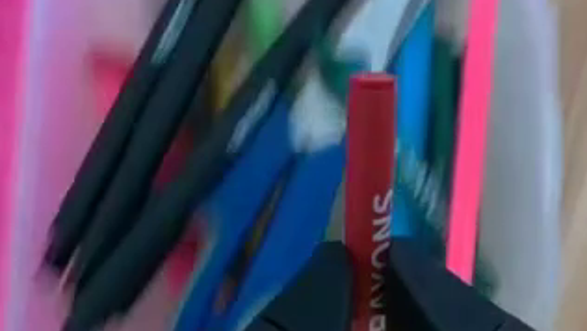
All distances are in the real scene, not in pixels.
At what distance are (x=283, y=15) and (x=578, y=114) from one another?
9.7 centimetres

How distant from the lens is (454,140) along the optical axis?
16.8 cm

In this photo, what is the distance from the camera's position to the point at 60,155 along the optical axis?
161mm

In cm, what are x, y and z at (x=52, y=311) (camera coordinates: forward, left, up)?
(15.0, 5.9, -3.6)

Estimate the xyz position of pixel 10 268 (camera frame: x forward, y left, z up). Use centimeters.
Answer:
(15.1, 7.0, -2.6)

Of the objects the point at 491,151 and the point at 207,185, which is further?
the point at 491,151

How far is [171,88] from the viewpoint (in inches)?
6.31

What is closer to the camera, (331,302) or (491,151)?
(331,302)

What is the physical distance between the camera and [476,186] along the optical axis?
159 mm

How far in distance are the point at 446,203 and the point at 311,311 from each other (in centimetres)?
9.6

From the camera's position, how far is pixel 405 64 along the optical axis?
0.561ft

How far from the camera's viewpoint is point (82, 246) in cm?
15.0

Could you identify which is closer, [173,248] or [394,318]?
[394,318]

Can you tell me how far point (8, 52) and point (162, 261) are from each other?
0.089 meters

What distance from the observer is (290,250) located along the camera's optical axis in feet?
0.519

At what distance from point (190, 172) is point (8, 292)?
0.176 ft

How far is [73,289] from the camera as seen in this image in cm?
14.8

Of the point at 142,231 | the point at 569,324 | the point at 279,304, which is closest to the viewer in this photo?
the point at 279,304

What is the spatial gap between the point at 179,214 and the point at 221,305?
27 mm

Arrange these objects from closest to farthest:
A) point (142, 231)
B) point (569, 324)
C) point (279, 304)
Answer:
point (279, 304) → point (142, 231) → point (569, 324)

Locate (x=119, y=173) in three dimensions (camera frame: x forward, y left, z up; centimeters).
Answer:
(15.4, 4.4, -0.2)

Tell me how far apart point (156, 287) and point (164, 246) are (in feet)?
0.055

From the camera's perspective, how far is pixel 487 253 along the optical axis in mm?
179
